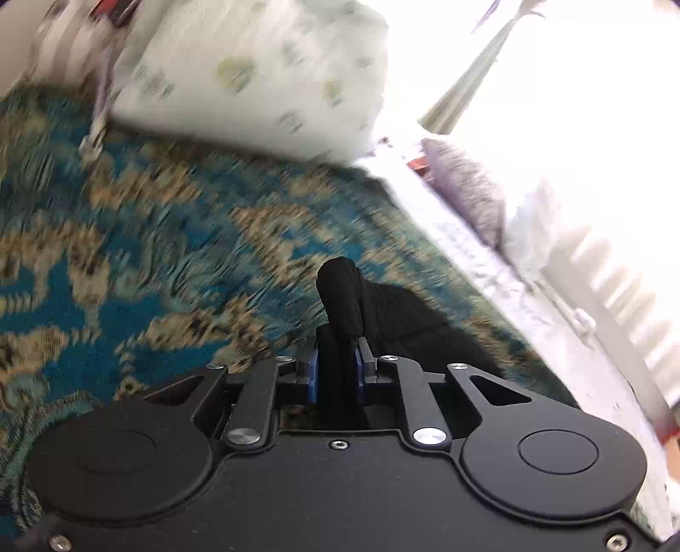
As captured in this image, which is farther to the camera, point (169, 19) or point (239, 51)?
point (239, 51)

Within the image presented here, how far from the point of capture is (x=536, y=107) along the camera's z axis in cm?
126.4

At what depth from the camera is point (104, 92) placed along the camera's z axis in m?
0.227

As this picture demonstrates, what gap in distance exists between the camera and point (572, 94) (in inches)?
44.39

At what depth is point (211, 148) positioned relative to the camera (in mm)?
320

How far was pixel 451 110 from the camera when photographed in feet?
4.558

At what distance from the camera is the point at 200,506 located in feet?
0.129

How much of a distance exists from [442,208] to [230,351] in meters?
0.811

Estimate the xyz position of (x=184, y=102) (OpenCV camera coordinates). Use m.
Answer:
(-0.146, -0.157, 0.247)

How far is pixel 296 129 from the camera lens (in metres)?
0.375

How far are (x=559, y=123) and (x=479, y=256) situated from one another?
3.895 ft

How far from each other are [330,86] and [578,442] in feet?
1.508

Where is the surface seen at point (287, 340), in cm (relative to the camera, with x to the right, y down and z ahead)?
(-3.3, 4.8, 20.5)

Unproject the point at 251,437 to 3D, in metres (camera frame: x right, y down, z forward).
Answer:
(-0.019, 0.037, 0.060)

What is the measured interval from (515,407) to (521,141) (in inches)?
67.38

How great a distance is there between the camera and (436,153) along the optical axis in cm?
94.0

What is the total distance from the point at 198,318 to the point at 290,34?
0.361 meters

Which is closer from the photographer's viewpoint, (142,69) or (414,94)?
(142,69)

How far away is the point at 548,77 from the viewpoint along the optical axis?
1180mm

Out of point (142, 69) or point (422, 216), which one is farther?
point (422, 216)

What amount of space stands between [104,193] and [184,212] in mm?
70

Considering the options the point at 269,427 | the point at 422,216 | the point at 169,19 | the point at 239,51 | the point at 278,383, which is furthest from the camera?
the point at 422,216

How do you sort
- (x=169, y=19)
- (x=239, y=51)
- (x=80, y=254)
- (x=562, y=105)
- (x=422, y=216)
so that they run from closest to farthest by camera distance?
(x=80, y=254), (x=169, y=19), (x=239, y=51), (x=422, y=216), (x=562, y=105)
